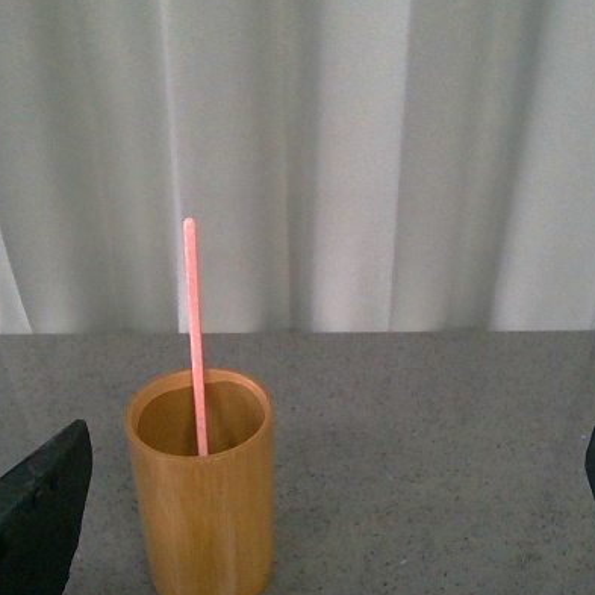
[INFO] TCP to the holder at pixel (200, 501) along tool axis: 14.8 centimetres
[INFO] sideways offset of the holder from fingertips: left 5.0 centimetres
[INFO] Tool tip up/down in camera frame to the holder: down
